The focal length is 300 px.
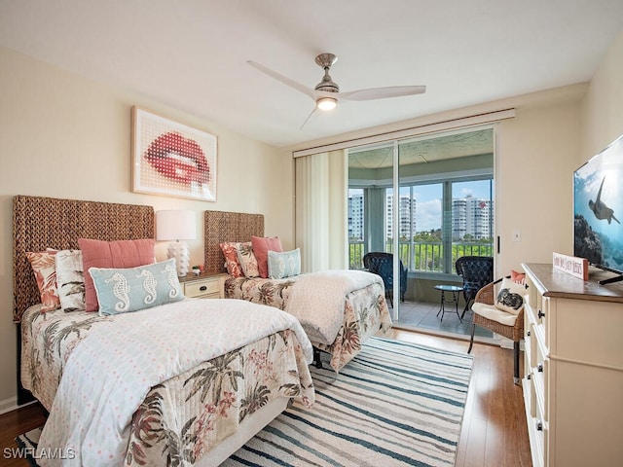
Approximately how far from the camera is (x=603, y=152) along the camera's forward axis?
1.64 metres

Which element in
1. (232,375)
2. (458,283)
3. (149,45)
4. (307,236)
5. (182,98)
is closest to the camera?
(232,375)

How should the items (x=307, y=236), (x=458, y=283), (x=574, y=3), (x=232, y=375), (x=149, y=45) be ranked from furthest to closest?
(x=307, y=236) > (x=458, y=283) > (x=149, y=45) > (x=574, y=3) > (x=232, y=375)

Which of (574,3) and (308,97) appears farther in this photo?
(308,97)

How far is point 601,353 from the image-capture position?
3.86 ft

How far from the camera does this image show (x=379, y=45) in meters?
2.17

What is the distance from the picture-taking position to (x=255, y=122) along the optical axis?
146 inches

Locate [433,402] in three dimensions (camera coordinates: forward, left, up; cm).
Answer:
(224, -91, -126)

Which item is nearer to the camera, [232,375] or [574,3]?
[232,375]

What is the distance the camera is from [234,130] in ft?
13.2

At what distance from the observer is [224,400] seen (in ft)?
4.79

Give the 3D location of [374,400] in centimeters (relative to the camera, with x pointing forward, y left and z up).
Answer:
(227, -48, -126)

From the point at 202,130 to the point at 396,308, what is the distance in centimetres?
335

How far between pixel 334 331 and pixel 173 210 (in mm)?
1965

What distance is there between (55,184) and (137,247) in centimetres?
85

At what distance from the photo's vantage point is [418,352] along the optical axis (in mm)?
3145

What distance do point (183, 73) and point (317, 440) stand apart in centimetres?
295

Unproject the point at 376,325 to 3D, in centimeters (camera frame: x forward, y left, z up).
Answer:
(321, -69, -99)

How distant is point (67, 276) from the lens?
2.08 metres

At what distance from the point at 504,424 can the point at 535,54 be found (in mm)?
2687

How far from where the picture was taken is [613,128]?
2.11 metres

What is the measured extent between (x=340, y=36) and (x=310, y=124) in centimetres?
175

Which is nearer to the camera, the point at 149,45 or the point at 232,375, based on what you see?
the point at 232,375
